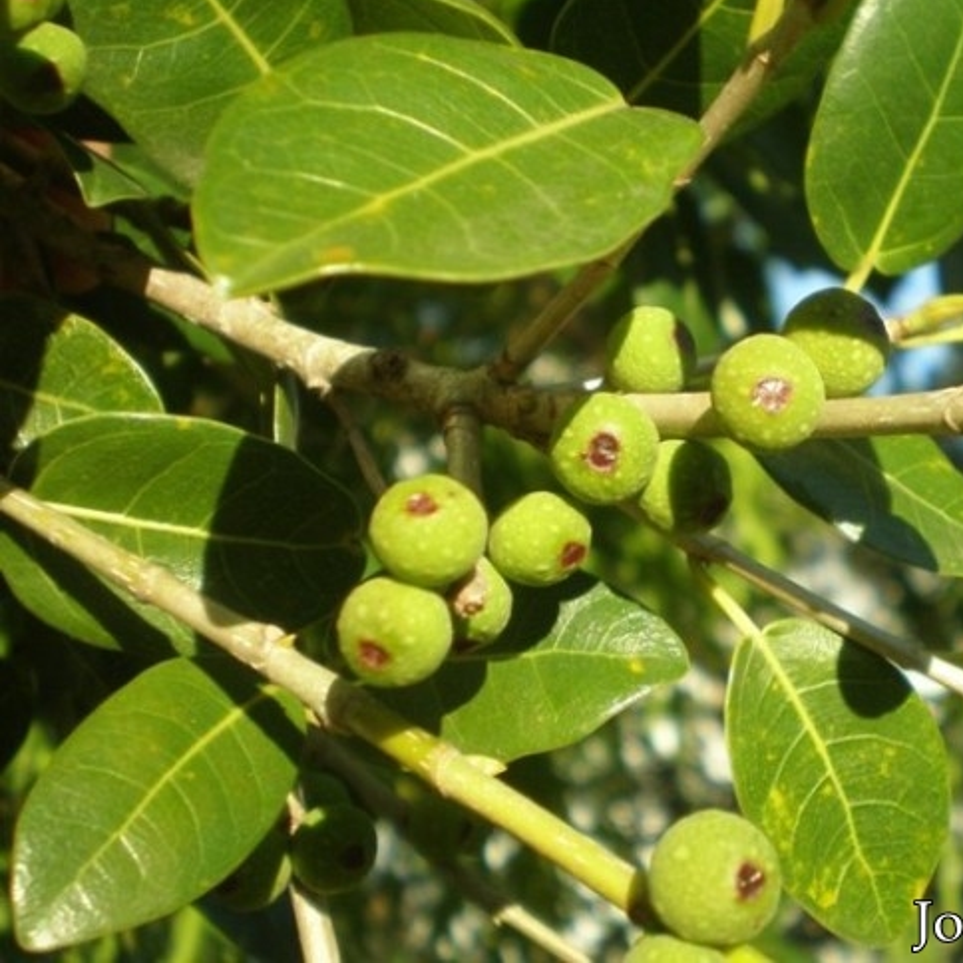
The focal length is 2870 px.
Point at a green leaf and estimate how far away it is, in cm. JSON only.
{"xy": [428, 168], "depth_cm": 33.6}
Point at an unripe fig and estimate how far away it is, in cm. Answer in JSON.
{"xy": [715, 878], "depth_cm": 34.9}
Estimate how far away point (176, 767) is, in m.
0.402
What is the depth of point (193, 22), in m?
0.441
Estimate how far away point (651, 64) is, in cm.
45.1
